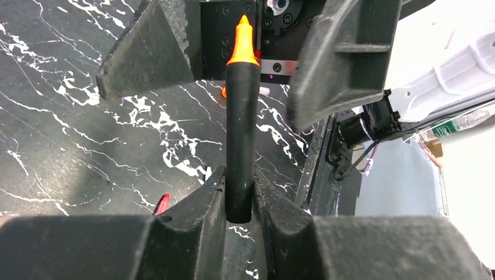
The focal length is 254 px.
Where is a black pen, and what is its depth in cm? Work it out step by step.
Pixel: (241, 134)
Opposite edges: (233, 223), (246, 15)
Size in the image = sqrt((246 - 233)^2 + (223 - 15)^2) = 208 px
Real size: about 10.2 cm
Depth = focal length * real size / size in the image = 254 * 10.2 / 208 = 12.5 cm
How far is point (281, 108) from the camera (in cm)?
47.6
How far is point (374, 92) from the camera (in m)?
0.118
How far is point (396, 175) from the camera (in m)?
0.674
